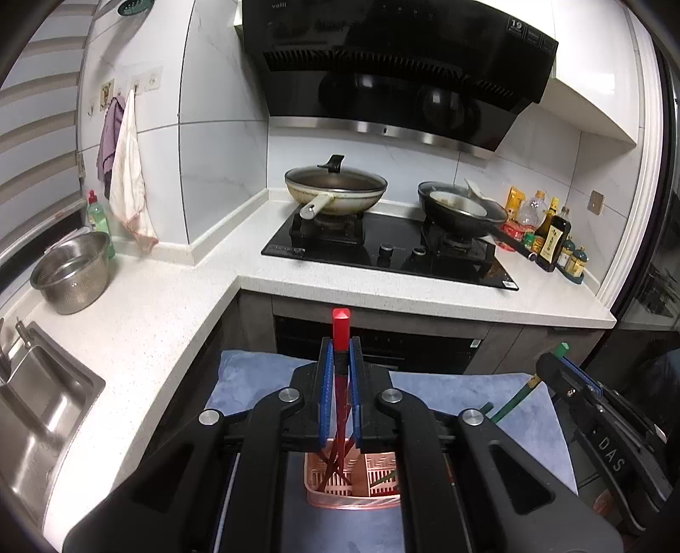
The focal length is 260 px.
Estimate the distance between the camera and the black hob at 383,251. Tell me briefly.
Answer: It's 70.3 cm away.
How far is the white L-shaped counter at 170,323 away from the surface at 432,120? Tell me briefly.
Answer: Somewhere around 99.0 cm.
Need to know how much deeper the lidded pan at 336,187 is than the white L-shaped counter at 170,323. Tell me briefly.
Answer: Just about 28.2 cm.
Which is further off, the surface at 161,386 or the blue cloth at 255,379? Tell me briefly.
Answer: The blue cloth at 255,379 is farther.
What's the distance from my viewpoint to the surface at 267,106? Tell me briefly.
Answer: 86.5 cm or so.
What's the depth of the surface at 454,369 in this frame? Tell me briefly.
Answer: Somewhere near 73.5 cm.
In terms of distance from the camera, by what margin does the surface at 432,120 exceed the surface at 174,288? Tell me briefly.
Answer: Roughly 25.6 cm farther from the camera.
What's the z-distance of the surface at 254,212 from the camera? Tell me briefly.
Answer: It's roughly 95.3 cm from the lens.
